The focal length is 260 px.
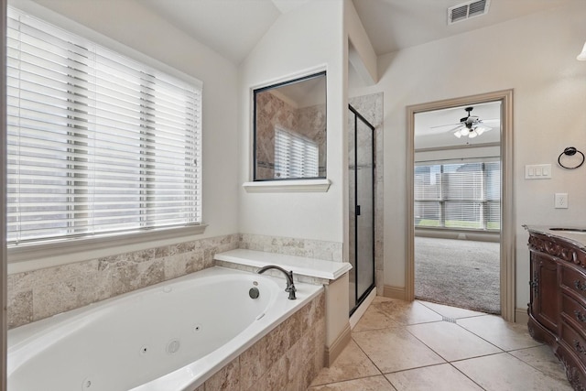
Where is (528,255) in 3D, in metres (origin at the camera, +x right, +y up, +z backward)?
(2.05, -0.53, -2.22)

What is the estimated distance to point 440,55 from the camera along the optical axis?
2.58 m

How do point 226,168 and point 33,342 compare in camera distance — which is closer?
point 33,342

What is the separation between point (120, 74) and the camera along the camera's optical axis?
5.22ft

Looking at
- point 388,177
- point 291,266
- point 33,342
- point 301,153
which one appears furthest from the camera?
point 388,177

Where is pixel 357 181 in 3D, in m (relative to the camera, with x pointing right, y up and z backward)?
(0.60, 0.13, -2.39)

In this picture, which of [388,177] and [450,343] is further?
[388,177]

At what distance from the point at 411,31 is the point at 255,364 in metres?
3.01

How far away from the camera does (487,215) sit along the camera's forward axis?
612 cm

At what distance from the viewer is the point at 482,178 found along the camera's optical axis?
614 cm

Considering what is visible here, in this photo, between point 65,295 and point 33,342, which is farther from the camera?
point 65,295

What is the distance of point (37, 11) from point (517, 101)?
337cm

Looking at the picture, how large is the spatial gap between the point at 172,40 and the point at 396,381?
273 cm

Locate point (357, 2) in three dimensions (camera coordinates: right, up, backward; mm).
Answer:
(547, 1638, -2166)

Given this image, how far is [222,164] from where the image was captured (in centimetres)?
230

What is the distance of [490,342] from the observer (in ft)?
6.33

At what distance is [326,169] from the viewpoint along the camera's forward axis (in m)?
1.97

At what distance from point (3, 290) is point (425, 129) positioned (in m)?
5.95

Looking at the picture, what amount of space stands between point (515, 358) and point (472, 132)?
3540 mm

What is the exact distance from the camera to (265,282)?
70.1 inches

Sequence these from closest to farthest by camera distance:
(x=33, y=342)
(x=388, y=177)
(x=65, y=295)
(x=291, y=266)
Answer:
(x=33, y=342)
(x=65, y=295)
(x=291, y=266)
(x=388, y=177)

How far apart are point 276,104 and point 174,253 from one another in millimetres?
1525

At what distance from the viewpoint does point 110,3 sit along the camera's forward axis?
59.4 inches
